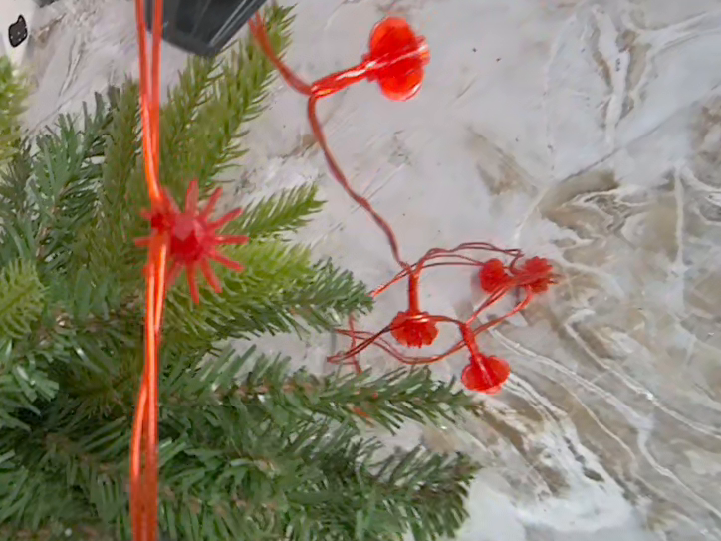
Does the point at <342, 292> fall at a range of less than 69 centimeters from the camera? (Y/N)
Y

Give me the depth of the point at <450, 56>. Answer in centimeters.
roughly 53.3 centimeters

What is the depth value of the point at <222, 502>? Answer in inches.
roughly 8.7 inches

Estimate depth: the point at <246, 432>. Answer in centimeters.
roughly 23.1 centimeters

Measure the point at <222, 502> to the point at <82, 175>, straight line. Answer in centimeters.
roughly 13.3 centimeters

